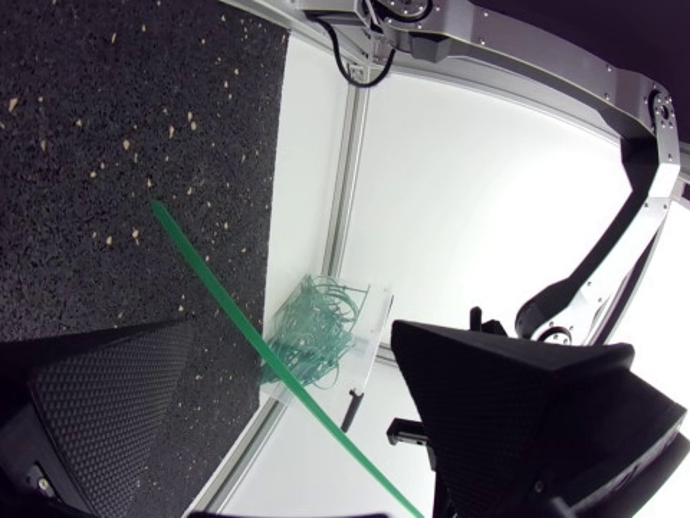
(1) Please tell me the depth of the point at (59,144) as seen from the camera. Answer in mm.
Solution: Approximately 100 millimeters.
(2) distance from camera to the point at (161,138), in mm?
Solution: Approximately 170 millimeters.
(3) From the camera, how far is the point at (344,212), in mm?
Solution: Approximately 733 millimeters.
